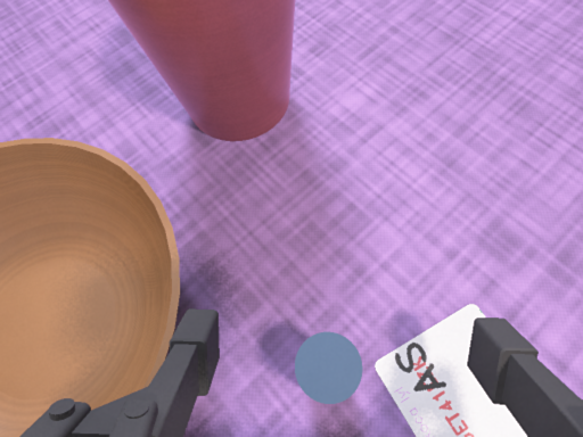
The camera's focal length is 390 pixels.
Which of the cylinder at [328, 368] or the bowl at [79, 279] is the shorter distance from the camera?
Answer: The cylinder, it seems.
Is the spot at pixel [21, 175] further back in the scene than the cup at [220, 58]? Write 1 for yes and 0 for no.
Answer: 1
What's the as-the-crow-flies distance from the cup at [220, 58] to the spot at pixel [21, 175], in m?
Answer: They're about 0.113 m apart.
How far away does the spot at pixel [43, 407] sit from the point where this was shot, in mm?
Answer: 165 mm, roughly.
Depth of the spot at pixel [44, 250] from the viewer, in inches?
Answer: 7.7 in from the camera.
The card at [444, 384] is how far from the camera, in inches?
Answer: 6.3 in.
